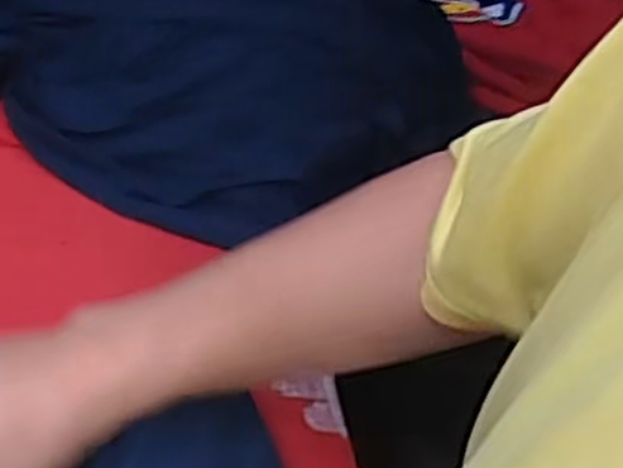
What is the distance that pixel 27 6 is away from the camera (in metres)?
0.609

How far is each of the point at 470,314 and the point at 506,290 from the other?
0.022 meters

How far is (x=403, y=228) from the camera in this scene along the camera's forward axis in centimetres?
40.9

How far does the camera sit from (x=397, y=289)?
1.351 feet

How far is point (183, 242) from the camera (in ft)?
1.867

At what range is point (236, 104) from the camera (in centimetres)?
61.6

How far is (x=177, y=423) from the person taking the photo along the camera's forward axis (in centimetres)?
38.3

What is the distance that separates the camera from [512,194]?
356mm

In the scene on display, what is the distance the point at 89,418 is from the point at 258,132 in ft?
1.015

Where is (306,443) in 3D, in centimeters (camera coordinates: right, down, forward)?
(-0.7, 10.8, 49.4)

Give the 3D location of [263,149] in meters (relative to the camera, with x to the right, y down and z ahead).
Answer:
(-0.035, -0.058, 0.617)

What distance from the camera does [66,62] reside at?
60.6 centimetres

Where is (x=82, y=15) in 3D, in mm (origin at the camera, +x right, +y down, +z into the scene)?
(-165, -160, 618)

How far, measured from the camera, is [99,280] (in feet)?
1.732

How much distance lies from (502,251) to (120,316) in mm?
153
